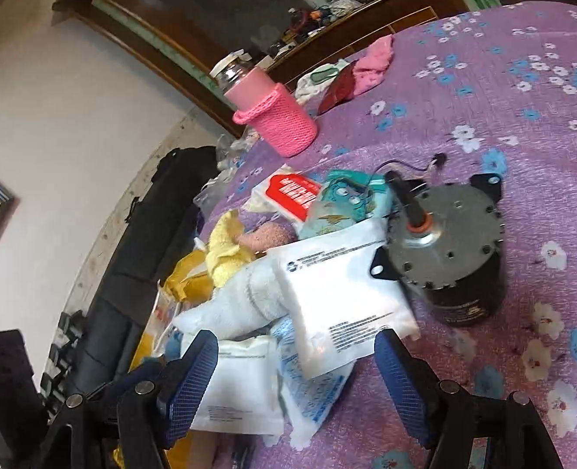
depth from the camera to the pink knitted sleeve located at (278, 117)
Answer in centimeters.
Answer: I'd estimate 36 centimeters.
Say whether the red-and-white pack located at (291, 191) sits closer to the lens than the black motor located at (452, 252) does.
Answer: no
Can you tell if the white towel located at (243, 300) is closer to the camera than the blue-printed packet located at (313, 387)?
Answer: no
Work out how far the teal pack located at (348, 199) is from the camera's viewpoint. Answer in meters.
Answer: Its depth is about 0.19 meters.
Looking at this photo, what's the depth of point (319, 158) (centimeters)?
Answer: 34 centimeters or so.
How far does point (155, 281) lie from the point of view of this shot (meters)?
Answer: It's 1.12 meters away.
